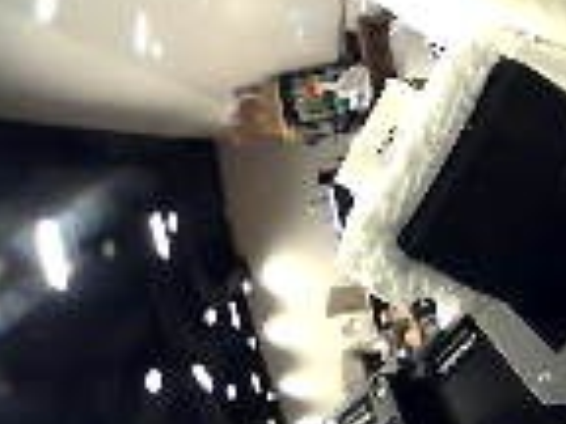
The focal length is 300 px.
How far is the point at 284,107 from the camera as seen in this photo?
245.2cm

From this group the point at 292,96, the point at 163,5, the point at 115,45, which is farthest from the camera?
the point at 292,96

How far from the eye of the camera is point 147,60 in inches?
66.08

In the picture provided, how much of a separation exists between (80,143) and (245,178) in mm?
3966

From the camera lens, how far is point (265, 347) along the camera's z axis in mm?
7559

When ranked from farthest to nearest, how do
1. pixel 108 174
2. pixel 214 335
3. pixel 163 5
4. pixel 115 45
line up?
pixel 214 335 → pixel 108 174 → pixel 115 45 → pixel 163 5

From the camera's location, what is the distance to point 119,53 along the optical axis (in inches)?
58.45

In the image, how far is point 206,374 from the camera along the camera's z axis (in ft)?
17.44

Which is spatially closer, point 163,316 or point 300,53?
point 300,53

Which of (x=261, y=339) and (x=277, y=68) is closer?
(x=277, y=68)

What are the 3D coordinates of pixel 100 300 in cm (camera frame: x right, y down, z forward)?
(-239.3, 127.6, 371.6)

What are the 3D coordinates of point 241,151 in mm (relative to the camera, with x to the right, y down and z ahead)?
(-1005, -1409, 7062)

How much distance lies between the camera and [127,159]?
15.033 feet

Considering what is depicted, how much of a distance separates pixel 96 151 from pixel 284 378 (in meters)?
6.64

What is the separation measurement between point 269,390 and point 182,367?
3484mm

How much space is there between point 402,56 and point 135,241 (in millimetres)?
4592

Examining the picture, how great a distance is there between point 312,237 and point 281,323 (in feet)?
7.61

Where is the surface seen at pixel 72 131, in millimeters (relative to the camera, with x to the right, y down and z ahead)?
(-2897, -891, 3561)

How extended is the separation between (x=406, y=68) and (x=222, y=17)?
0.93m

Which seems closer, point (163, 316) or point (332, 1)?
point (332, 1)

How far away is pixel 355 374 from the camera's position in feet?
20.66

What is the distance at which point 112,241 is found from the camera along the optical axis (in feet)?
13.48

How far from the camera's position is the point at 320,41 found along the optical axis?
1658 millimetres
